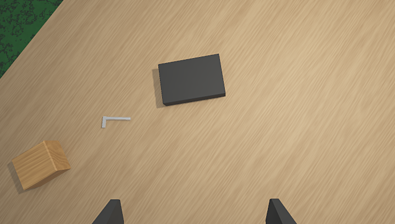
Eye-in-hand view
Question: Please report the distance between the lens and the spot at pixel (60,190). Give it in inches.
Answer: approx. 13.5in

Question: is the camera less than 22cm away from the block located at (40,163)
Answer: no

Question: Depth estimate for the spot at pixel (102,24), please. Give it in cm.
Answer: approx. 37.5cm

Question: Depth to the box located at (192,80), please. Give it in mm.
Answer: approx. 321mm

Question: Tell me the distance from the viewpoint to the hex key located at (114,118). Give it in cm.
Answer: approx. 34.3cm

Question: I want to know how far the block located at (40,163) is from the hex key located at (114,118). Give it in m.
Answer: approx. 0.114m

